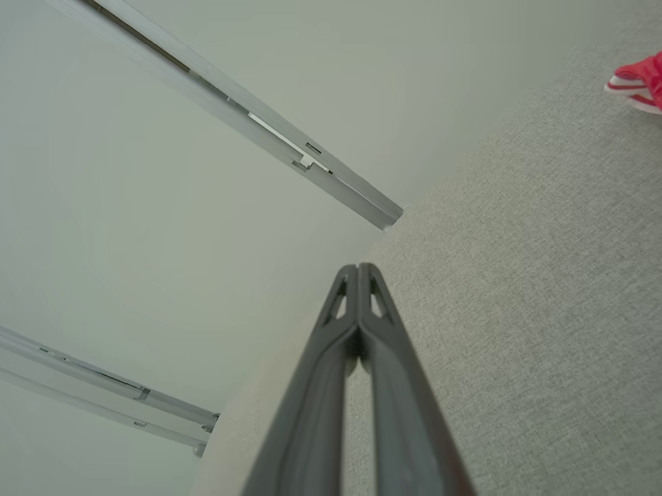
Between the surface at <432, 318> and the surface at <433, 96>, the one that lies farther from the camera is the surface at <433, 96>.
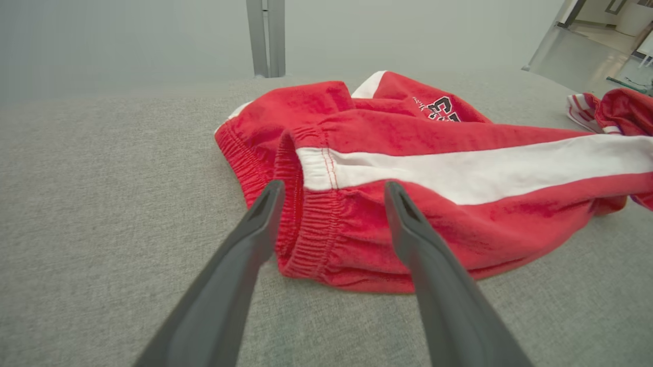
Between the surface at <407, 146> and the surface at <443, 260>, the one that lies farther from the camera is the surface at <407, 146>.
